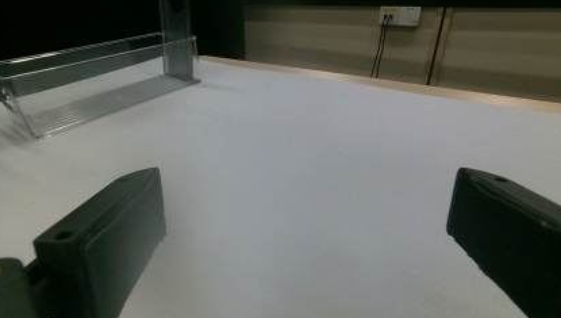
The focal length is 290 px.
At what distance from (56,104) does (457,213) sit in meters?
0.42

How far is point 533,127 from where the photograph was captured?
12.36 inches

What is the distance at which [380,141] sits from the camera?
0.31 m

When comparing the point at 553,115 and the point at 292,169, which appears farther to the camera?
the point at 553,115

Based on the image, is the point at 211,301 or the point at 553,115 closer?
the point at 211,301

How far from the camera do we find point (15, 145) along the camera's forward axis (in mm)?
332

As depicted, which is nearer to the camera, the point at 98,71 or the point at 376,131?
the point at 376,131

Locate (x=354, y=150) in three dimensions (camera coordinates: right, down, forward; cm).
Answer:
(7.3, -0.8, 29.1)

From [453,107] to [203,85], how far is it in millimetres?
369

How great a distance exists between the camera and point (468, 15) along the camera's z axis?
124.6 cm

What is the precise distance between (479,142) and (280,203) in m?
0.21

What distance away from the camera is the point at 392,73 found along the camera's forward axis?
148.4 cm

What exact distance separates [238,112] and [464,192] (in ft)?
1.07

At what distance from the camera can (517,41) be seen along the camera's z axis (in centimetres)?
121.0

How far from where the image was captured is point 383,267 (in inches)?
7.00

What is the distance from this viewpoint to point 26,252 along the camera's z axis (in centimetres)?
19.8

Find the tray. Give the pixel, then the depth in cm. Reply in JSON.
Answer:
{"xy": [93, 98], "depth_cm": 37.2}

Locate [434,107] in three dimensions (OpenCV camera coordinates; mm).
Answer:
(195, -65, 372)
